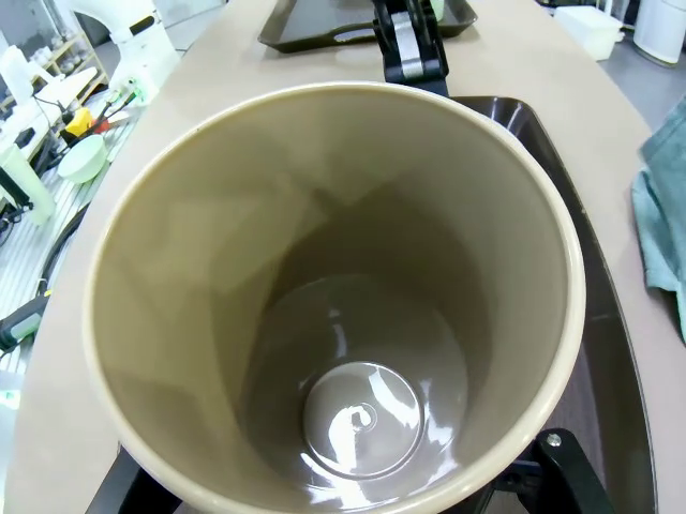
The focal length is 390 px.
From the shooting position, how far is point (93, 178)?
2.066ft

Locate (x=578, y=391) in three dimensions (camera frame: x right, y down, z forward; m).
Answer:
(0.126, 0.069, 0.180)

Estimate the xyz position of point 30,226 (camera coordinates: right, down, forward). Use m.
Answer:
(-0.649, -0.080, 0.603)

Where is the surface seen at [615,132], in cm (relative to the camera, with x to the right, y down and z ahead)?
(24.8, -12.4, 28.6)

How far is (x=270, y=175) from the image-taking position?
0.404 ft

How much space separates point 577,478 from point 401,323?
0.09 m

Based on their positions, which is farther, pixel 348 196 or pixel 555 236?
pixel 348 196

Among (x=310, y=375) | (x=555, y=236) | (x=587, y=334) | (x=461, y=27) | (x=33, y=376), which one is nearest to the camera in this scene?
(x=555, y=236)

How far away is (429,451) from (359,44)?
1.510 ft

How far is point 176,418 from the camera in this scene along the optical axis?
0.09m

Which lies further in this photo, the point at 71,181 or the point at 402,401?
the point at 71,181

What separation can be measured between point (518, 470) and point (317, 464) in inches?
3.20

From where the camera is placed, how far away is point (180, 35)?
3.04 metres

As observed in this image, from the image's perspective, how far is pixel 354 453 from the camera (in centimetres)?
14.0

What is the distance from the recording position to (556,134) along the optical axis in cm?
29.4

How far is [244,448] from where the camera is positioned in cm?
11.9

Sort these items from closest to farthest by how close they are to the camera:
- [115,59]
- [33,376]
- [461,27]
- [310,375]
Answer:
[310,375], [33,376], [461,27], [115,59]

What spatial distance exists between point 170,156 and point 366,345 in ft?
0.34

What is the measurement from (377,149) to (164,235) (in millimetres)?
70

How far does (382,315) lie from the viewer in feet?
0.52

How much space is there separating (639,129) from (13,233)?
1.05 m

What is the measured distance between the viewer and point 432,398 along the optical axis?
0.14 metres

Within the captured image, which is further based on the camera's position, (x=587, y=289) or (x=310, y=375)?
(x=587, y=289)
